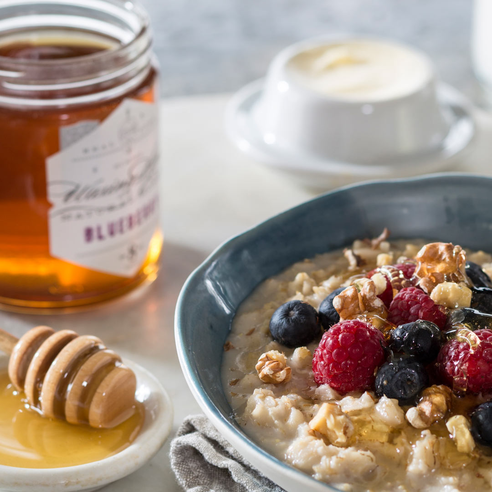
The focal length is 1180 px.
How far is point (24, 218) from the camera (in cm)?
42.2
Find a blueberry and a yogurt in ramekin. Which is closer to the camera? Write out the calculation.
Blueberry: pixel (401, 380), depth ≈ 33.7 cm
Yogurt in ramekin: pixel (351, 101), depth ≈ 50.5 cm
Compare the depths: 33.7 < 50.5
Closer: blueberry
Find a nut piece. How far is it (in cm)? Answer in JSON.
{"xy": [359, 301], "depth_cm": 36.2}
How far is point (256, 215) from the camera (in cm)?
51.0
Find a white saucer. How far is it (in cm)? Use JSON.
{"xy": [340, 170], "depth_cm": 50.2}
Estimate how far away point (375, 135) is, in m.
0.511
